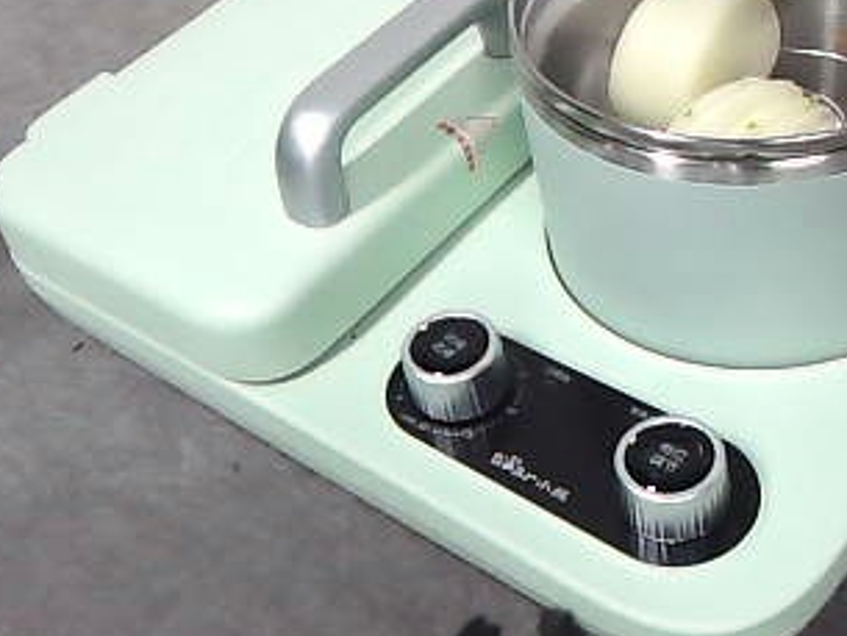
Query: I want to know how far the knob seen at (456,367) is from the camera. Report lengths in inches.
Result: Close to 15.6 in.
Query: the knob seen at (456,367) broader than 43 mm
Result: nope
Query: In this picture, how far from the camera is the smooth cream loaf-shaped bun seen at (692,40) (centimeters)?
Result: I'd estimate 40.9 cm.
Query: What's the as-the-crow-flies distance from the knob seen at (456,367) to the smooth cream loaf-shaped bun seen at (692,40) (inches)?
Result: Roughly 5.2 in.
